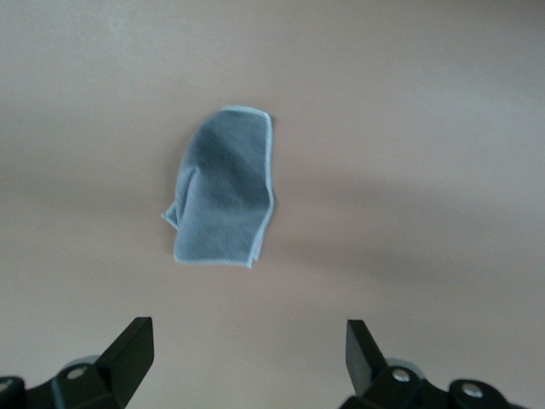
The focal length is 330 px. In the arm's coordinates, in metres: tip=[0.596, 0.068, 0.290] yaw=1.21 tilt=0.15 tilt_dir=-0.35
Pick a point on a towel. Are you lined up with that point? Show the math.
Towel: at (226, 189)
Going straight down, the gripper lands at: (263, 194)
Gap right in the image ≈ -0.047 m
Gap up in the image ≈ 0.009 m
Image right, in the arm's axes = (cos(yaw), sin(yaw)) = (cos(1.21), sin(1.21)) = (0.353, 0.936)
Image up, in the arm's axes = (-sin(yaw), cos(yaw)) = (-0.936, 0.353)
Move = gap right · image right + gap up · image up = -0.047 · (0.353, 0.936) + 0.009 · (-0.936, 0.353) = (-0.025, -0.041) m
Target = tip + move = (0.596, 0.068) + (-0.025, -0.041) = (0.571, 0.027) m
Length of the move = √((-0.025)² + (-0.041)²) = 0.048 m
Lined up (within 0.02 m)? 0.048 ≥ 0.02, so no
